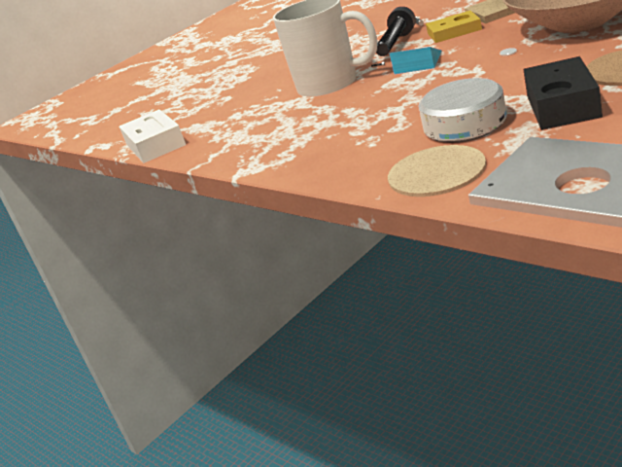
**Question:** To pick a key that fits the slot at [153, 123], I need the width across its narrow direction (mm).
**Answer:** 13 millimeters

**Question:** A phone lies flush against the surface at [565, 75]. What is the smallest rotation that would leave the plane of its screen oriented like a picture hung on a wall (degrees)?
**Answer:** 90 degrees

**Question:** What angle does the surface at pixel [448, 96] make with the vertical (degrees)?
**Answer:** 90 degrees

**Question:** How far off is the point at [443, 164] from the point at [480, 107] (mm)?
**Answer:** 72 millimeters

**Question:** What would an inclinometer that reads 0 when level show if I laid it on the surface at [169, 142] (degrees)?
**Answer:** 90 degrees

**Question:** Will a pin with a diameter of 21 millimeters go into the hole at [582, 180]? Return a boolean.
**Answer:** True

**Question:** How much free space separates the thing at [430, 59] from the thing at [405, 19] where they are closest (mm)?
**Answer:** 15 millimeters

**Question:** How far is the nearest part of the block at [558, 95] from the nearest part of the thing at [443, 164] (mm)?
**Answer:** 65 millimeters

